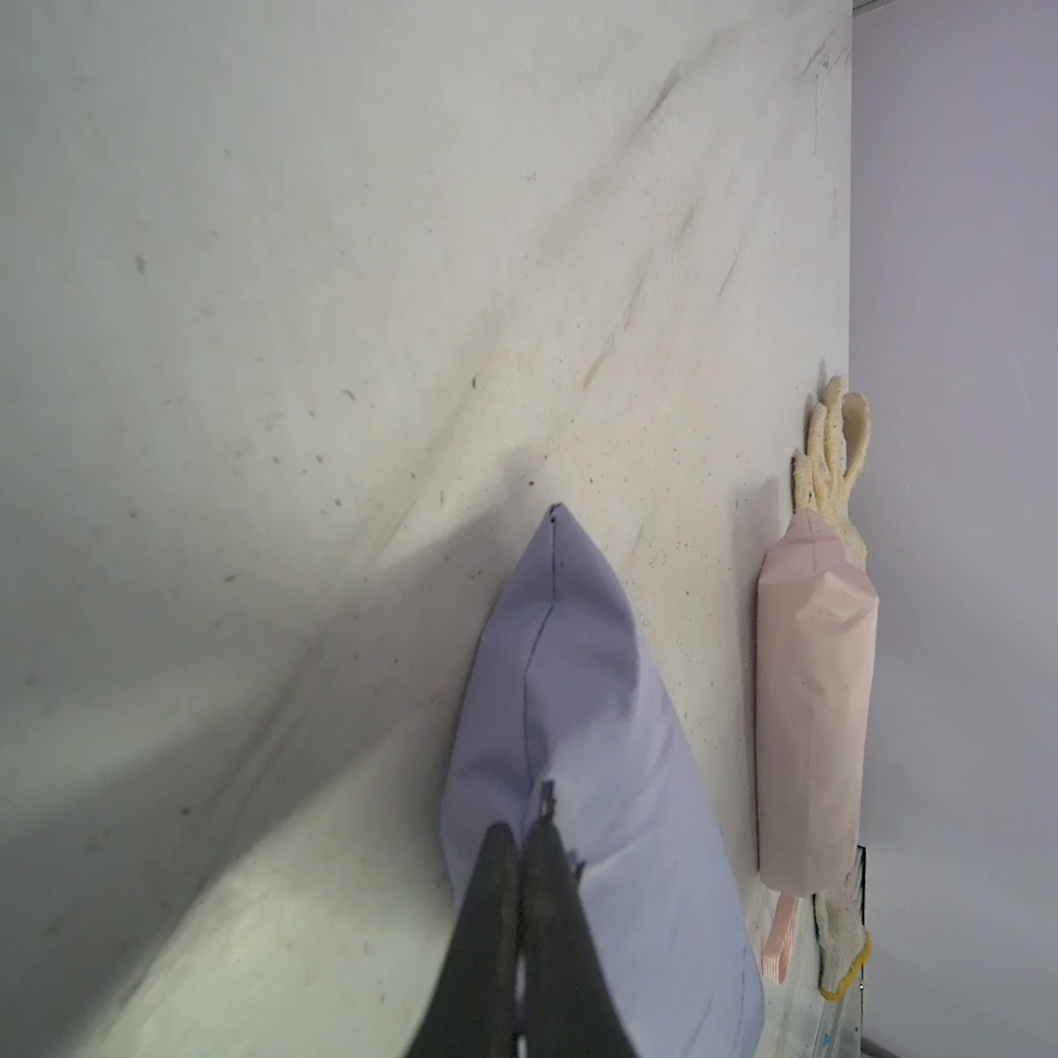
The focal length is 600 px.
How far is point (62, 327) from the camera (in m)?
0.067
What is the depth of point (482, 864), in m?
0.082
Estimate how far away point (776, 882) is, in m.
0.310
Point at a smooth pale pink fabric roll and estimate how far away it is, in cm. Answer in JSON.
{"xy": [815, 626], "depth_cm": 25.1}
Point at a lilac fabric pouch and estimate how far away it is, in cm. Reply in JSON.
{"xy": [569, 714], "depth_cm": 11.0}
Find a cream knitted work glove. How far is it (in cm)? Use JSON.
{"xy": [827, 468], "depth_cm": 36.5}
